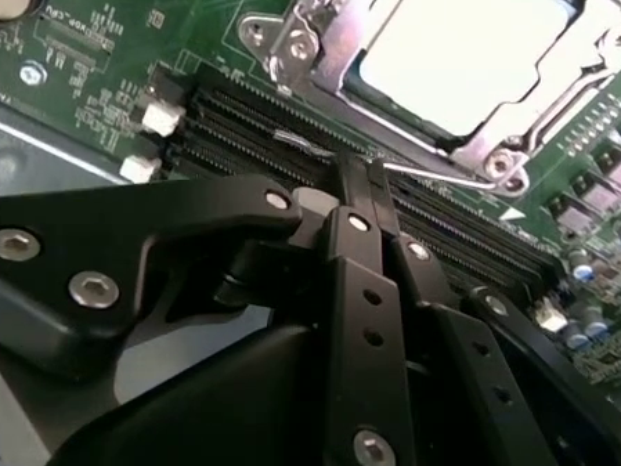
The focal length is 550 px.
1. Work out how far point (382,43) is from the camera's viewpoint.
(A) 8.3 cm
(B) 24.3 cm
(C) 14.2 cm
C
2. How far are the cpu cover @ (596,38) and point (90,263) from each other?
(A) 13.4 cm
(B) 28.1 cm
A
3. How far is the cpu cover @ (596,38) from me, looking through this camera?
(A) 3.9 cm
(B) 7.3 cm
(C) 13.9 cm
C
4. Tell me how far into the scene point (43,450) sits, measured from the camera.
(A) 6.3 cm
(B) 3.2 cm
A
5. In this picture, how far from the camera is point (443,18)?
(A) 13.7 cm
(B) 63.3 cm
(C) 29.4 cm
A
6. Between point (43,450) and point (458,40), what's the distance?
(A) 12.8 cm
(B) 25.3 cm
A
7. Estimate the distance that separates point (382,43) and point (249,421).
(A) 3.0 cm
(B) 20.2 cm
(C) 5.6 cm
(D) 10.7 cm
D
